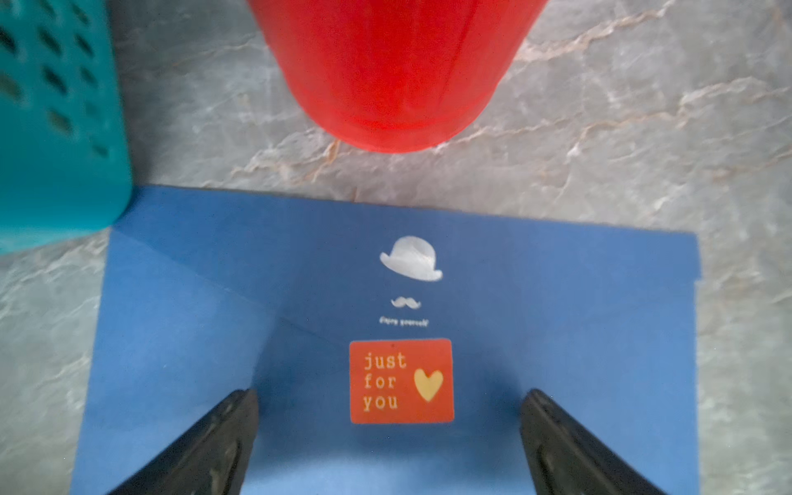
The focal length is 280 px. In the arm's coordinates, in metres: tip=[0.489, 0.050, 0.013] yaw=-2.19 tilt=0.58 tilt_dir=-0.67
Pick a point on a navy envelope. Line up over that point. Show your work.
Navy envelope: pixel (248, 282)
Going straight down, the gripper lands at: (389, 400)
Gap right in the picture: about -0.051 m
Gap up in the picture: about 0.039 m
Picture right, in the arm's axes = (cos(yaw), sin(yaw)) = (cos(-2.19), sin(-2.19)) = (-0.580, -0.814)
Picture up, in the arm's axes = (-sin(yaw), cos(yaw)) = (0.814, -0.580)
Move = gap right * picture right + gap up * picture up = -0.051 * (-0.580, -0.814) + 0.039 * (0.814, -0.580) = (0.061, 0.019) m
Target = tip + move = (0.489, 0.050) + (0.061, 0.019) = (0.550, 0.069) m
Distance to move = sqrt(0.061^2 + 0.019^2) = 0.064 m
Lined up to begin with (within 0.02 m)? 0.064 >= 0.02, so no
